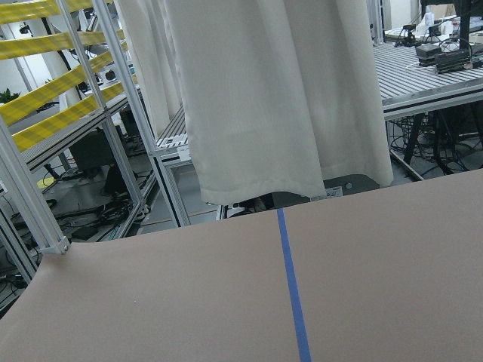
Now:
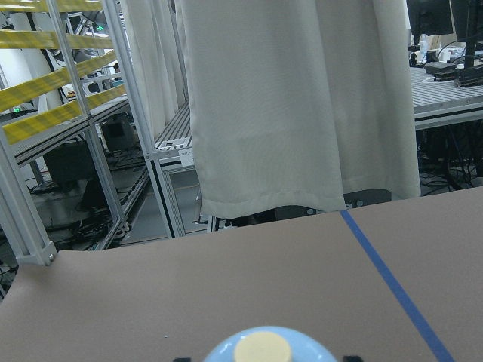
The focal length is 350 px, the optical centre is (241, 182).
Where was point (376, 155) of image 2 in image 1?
[354, 144]
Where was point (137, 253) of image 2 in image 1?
[127, 244]
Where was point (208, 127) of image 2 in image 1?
[200, 126]
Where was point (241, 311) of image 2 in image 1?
[188, 286]
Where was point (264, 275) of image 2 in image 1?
[209, 261]
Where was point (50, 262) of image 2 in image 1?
[65, 252]
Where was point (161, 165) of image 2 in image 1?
[162, 161]
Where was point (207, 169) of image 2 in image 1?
[202, 163]
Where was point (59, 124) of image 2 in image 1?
[78, 119]
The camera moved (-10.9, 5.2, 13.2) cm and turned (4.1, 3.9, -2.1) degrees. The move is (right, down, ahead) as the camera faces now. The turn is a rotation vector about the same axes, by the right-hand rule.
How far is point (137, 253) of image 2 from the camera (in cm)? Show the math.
Same point in image 1: (127, 244)
Lens distortion: small
Without the rotation = (127, 244) rotated by (-4.1, -3.9, 2.1) degrees = (95, 267)
Disparity in x = 95 - 137 = -42 px
Pixels from centre = 95 - 241 = -146 px
Depth = (focal length * move right - pixels from centre * move ahead) / disparity = (350 * (-10.9) - (-146) * 13.2) / (-42) = (-3815 - (-1927.2)) / (-42) = -1887.8 / (-42) = 44.9 cm
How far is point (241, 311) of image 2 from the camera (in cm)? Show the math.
Same point in image 1: (188, 286)
Lens distortion: small
Without the rotation = (188, 286) rotated by (-4.1, -3.9, 2.1) degrees = (157, 313)
Disparity in x = 157 - 241 = -84 px
Pixels from centre = 157 - 241 = -84 px
Depth = (focal length * move right - pixels from centre * move ahead) / disparity = (350 * (-10.9) - (-84) * 13.2) / (-84) = (-3815 - (-1108.8)) / (-84) = -2706.2 / (-84) = 32.2 cm
